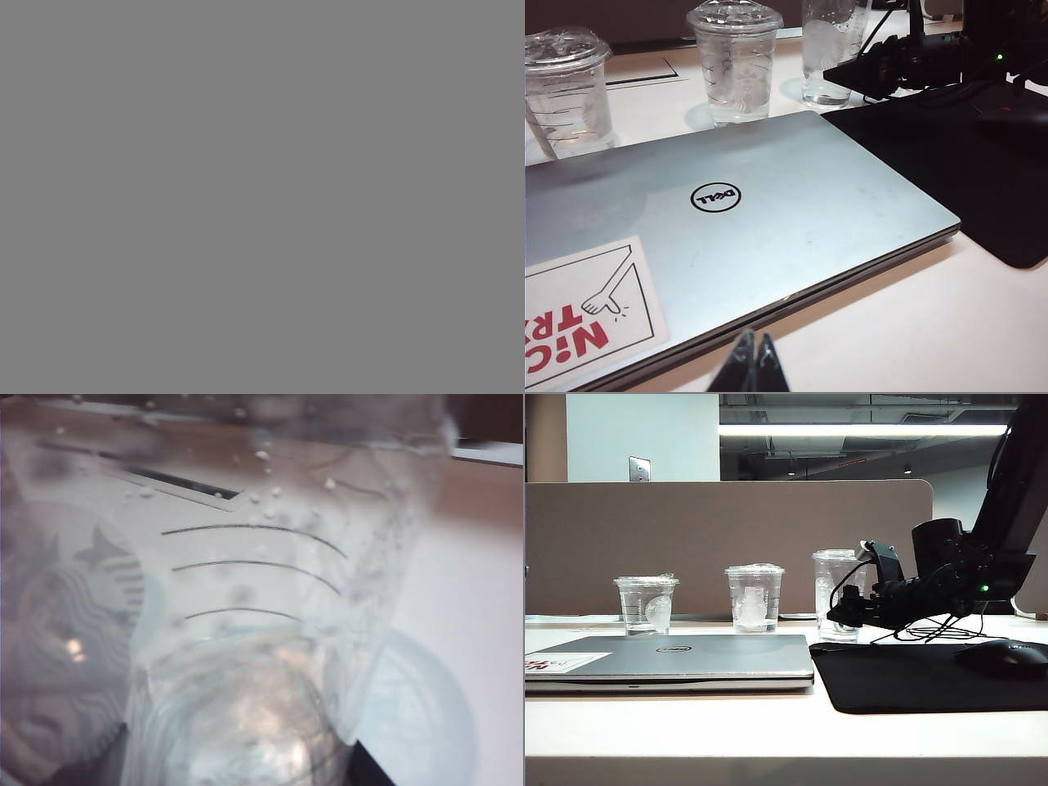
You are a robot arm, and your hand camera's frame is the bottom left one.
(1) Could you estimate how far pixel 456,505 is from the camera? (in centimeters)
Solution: about 26.0 centimeters
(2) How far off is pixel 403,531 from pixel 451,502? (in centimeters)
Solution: about 4.8 centimeters
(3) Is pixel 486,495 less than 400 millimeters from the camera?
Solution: yes
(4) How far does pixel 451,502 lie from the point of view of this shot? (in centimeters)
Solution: about 26.4 centimeters
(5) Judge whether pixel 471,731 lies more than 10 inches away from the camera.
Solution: no
